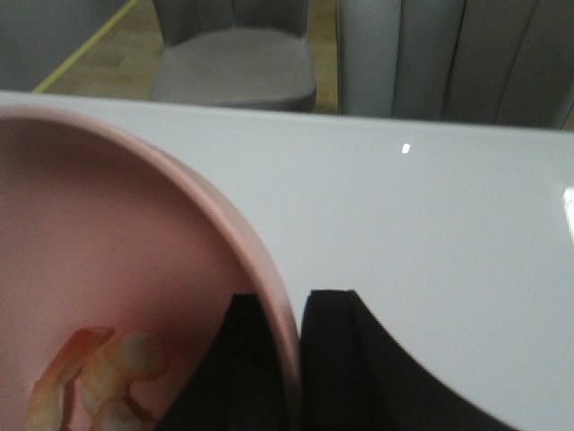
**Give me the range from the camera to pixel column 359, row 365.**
84 millimetres.

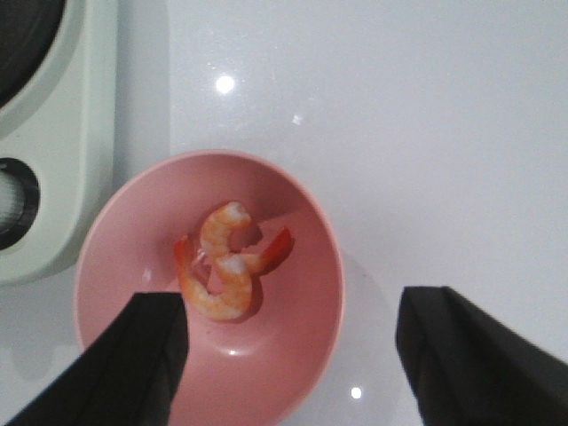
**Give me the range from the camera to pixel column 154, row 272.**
248 millimetres.

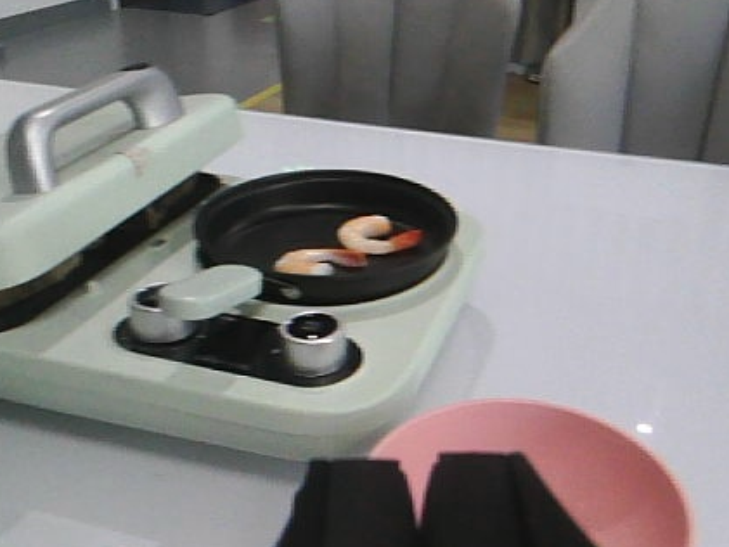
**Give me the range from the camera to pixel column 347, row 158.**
857 millimetres.

